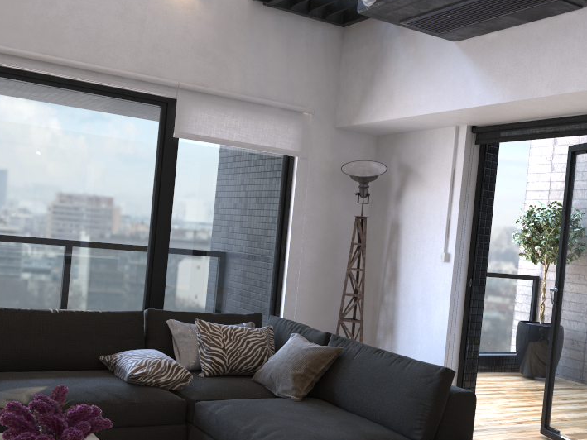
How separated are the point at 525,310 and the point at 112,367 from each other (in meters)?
5.51

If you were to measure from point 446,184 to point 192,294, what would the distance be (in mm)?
1894

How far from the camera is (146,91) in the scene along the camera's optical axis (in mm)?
4773

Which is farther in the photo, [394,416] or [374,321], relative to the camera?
[374,321]

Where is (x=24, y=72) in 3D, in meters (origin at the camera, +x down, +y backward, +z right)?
(-0.88, -4.45, -1.60)

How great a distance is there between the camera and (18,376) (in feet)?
12.2

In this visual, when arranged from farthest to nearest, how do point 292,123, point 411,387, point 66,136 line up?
point 292,123 > point 66,136 > point 411,387

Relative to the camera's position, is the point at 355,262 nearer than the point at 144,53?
No

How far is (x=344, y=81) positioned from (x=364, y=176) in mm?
795

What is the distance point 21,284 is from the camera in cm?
450

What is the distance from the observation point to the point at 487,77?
416 cm

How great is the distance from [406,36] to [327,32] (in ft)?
2.63

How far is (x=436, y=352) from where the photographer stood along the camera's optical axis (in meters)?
4.87

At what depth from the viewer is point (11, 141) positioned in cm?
446

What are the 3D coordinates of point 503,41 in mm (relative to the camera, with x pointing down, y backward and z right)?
(-983, -4077, 1161)

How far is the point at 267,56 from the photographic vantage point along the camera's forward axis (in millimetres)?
5205

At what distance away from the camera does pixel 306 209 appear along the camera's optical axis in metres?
5.40

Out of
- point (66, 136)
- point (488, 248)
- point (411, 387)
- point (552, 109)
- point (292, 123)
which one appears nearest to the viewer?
point (411, 387)

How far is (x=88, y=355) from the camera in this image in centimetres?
407

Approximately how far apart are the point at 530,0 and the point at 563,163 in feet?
16.0

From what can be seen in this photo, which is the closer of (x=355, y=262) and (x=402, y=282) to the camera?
(x=402, y=282)

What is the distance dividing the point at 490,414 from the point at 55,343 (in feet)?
11.2

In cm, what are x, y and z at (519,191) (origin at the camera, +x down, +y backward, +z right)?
(-164, -4207, 1299)
